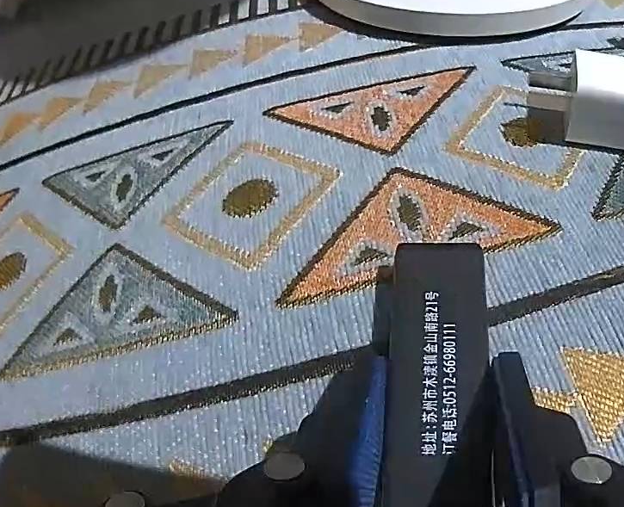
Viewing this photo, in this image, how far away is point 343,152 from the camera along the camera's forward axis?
0.180 m

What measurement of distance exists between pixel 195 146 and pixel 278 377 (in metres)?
0.100

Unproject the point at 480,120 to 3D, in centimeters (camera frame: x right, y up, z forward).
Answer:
(6.0, 4.8, 18.0)

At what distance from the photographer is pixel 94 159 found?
20.4 centimetres

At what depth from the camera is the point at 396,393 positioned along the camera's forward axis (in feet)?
0.368

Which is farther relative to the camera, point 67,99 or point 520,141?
point 67,99

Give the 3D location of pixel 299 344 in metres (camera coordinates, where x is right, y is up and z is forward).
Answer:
(-0.004, -0.024, 0.140)

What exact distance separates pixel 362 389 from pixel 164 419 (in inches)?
2.43

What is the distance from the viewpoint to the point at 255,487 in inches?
2.95

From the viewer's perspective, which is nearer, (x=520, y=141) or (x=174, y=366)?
(x=174, y=366)

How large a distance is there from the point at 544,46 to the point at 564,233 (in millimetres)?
106

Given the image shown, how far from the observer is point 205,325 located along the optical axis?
149 millimetres

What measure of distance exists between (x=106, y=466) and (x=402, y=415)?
8.2 cm

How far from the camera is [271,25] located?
24.2 cm

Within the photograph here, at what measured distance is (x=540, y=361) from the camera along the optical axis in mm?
124

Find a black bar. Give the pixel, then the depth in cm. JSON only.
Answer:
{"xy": [435, 373], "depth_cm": 11.3}

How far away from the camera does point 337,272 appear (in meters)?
0.151

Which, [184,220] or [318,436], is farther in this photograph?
[184,220]
